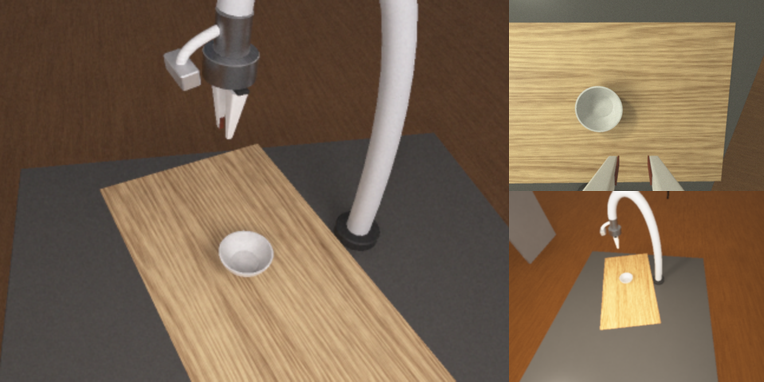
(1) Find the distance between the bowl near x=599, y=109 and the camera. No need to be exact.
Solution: 15 in.
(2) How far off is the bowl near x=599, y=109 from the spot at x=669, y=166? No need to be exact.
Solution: 9 in.
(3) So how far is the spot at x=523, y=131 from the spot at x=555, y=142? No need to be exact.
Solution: 3 in.
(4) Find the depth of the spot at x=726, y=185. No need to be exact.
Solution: 51 in.
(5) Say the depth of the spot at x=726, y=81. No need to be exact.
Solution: 15 in.
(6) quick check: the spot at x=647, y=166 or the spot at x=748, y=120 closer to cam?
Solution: The spot at x=647, y=166.
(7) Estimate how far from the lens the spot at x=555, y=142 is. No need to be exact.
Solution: 16 in.
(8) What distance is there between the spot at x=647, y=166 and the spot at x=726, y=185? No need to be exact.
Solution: 49 in.
